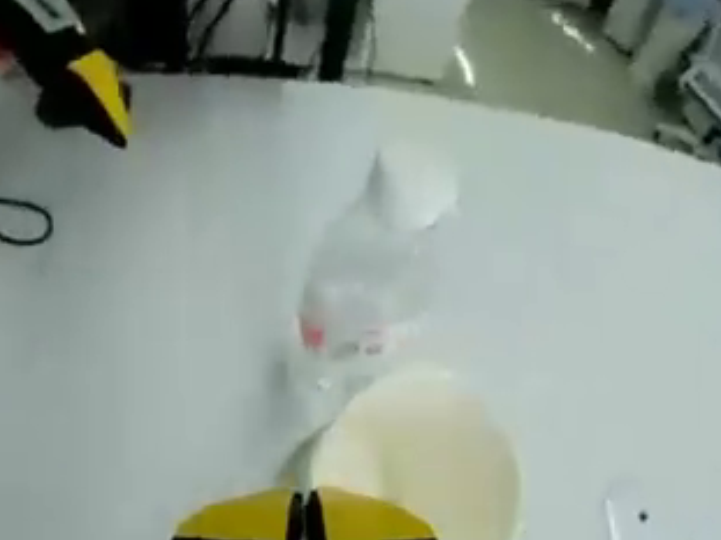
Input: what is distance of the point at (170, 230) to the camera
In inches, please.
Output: That's 13.7 inches.
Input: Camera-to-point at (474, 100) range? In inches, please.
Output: Depth: 81.8 inches.
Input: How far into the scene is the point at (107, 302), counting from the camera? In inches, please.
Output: It's roughly 11.8 inches from the lens.
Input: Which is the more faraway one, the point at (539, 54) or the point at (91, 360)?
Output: The point at (539, 54), by depth.
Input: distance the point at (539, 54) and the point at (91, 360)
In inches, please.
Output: Around 121.0 inches, point to point.
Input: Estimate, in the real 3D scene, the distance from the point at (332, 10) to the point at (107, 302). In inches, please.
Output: That's roughly 17.4 inches.
